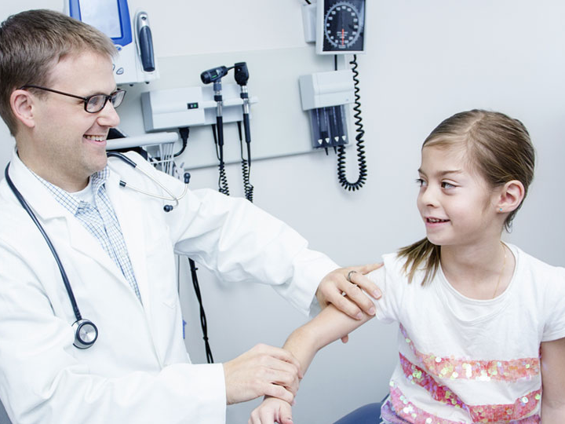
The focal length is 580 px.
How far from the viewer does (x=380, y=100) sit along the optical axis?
2.09m

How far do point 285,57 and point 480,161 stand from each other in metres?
0.95

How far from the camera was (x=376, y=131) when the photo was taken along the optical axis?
210cm

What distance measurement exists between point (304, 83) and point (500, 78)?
91 cm

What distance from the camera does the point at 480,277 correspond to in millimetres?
1183

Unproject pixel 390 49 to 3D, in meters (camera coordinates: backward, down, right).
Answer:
(-2.08, -0.58, 0.39)

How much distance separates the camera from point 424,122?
2.18m

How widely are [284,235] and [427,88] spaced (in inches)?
40.1

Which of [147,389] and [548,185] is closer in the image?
[147,389]

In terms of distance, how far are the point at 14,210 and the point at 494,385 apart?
0.99 metres

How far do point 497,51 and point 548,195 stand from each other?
682mm

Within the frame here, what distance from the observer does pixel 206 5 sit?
1758mm

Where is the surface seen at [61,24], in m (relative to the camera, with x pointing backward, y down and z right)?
(-1.15, -0.37, -0.44)

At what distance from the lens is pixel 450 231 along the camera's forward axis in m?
1.10

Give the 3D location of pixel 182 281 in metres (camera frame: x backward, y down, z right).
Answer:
(-1.82, 0.22, -0.32)

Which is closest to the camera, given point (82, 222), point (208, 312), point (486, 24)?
point (82, 222)

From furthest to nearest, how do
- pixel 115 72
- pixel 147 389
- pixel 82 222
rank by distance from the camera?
pixel 115 72 → pixel 82 222 → pixel 147 389

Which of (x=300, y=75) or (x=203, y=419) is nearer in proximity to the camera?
(x=203, y=419)

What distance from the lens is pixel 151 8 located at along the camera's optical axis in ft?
5.51

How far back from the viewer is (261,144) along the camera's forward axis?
187 cm

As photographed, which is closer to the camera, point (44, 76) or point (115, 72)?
point (44, 76)

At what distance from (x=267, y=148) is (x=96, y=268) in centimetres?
86

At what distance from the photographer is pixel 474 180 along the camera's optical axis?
1097mm
